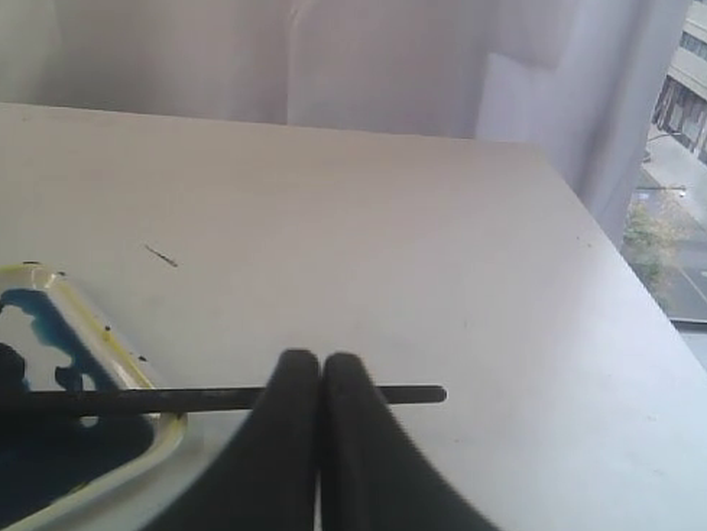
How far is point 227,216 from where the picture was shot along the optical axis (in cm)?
59.0

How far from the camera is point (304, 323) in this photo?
1.561 feet

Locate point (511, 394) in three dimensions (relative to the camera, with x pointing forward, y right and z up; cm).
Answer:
(43.5, 9.3, -7.5)

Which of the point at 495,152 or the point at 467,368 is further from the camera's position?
the point at 495,152

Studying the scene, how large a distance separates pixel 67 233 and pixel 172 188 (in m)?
0.11

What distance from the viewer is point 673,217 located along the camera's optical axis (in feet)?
7.35

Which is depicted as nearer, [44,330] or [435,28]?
[44,330]

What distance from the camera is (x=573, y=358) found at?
1.539 ft

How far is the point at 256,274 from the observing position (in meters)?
0.52

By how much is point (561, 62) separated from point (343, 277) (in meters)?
0.41

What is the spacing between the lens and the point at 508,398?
16.96 inches

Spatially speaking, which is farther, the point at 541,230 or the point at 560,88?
the point at 560,88

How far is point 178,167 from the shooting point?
663 mm

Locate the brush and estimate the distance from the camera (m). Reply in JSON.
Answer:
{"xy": [207, 398], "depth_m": 0.379}

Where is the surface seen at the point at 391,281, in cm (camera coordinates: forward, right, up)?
(52.6, 2.7, -1.1)

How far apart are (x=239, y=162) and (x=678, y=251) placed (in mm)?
1741

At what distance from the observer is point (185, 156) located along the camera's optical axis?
68.3cm

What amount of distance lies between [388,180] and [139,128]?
275 millimetres
